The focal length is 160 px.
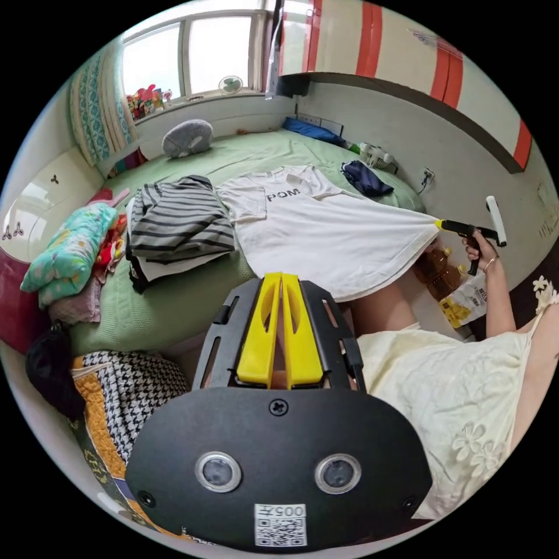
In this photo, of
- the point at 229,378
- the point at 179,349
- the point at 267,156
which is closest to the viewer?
the point at 229,378

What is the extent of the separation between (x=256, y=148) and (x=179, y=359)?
5.377 ft

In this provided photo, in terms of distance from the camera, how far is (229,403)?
1.84 inches

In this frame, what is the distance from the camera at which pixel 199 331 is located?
0.51 m

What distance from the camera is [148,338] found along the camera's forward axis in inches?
16.51

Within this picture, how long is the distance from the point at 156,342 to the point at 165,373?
0.25m

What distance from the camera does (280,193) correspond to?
687 millimetres

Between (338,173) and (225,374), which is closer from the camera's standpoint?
(225,374)

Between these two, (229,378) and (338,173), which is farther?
(338,173)

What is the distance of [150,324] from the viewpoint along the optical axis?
16.43 inches

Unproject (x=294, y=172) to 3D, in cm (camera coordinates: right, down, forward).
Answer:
(7.3, -63.2, 79.9)

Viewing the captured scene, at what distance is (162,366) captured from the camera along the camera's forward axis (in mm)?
572

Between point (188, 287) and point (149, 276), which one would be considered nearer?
point (149, 276)

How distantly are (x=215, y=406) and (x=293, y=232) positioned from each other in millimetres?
576

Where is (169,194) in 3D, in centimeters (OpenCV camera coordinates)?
(-39.0, -31.0, 44.0)

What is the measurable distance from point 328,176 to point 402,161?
2.959 ft

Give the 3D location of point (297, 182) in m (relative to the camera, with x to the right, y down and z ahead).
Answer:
(0.080, -0.516, 0.739)

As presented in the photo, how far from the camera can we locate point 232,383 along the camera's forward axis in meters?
0.06

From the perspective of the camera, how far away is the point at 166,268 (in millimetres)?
382

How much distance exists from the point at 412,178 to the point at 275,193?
1266 millimetres

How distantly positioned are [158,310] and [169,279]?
0.11 metres

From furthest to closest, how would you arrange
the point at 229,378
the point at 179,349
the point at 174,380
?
1. the point at 179,349
2. the point at 174,380
3. the point at 229,378

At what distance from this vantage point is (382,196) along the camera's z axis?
0.77 meters
